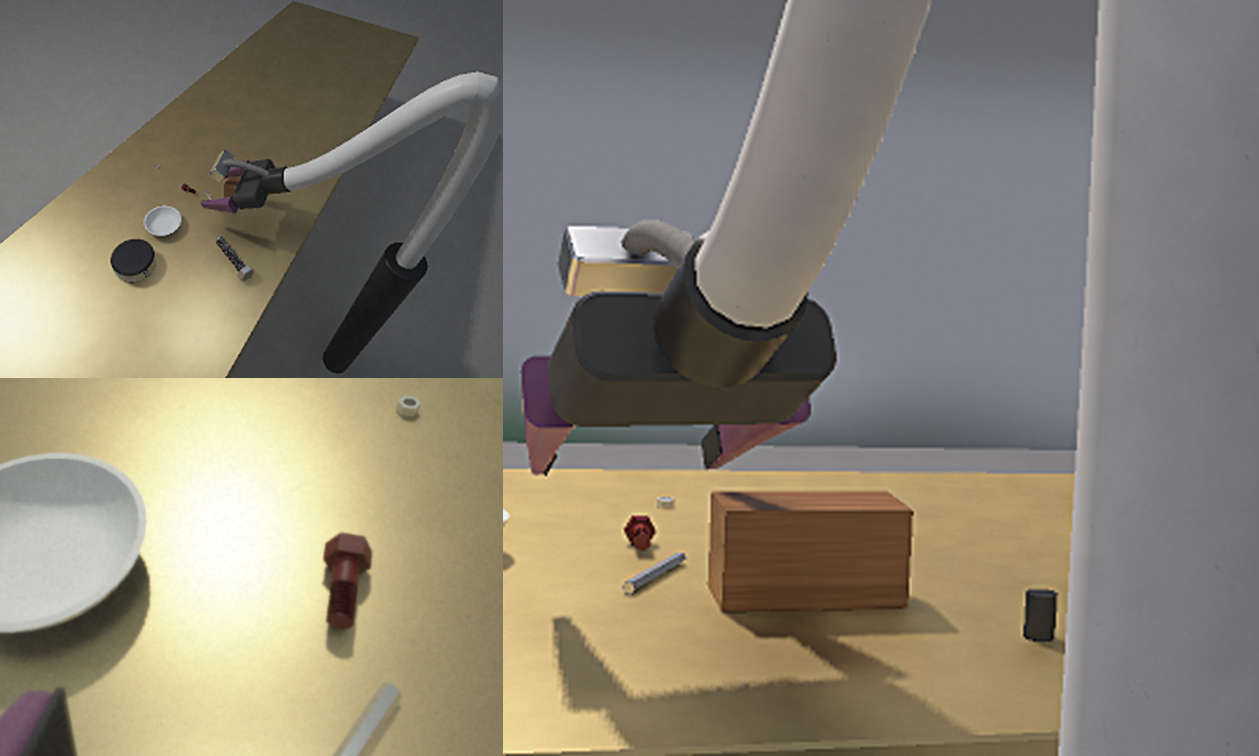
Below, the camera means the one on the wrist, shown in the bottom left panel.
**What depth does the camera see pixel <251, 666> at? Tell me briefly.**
Depth: 16 centimeters.

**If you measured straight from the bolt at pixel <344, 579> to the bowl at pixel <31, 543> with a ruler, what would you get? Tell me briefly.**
12 centimeters

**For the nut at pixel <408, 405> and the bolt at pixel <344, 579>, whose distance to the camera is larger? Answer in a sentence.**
I'd go with the nut.

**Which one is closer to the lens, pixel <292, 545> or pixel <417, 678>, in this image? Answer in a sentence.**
The nearer one is pixel <417, 678>.

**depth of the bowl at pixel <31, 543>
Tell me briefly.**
Depth: 18 centimeters.

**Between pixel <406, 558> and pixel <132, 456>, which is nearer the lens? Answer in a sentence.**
Pixel <406, 558> is closest.

